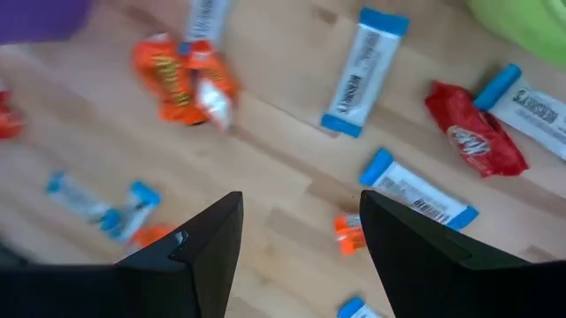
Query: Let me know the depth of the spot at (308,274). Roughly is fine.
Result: I'd say 12 in.
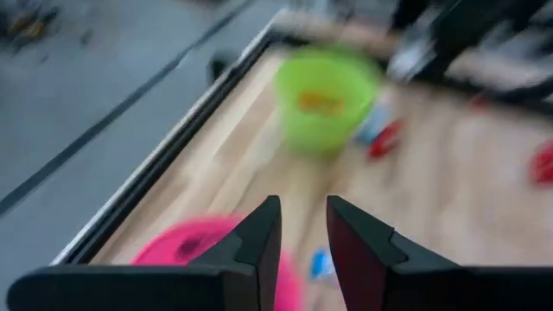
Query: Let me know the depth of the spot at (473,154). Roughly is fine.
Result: I'd say 19 in.
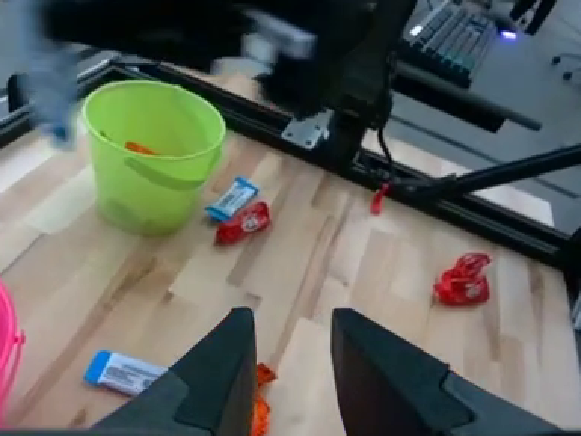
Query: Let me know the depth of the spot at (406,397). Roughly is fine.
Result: I'd say 3 in.
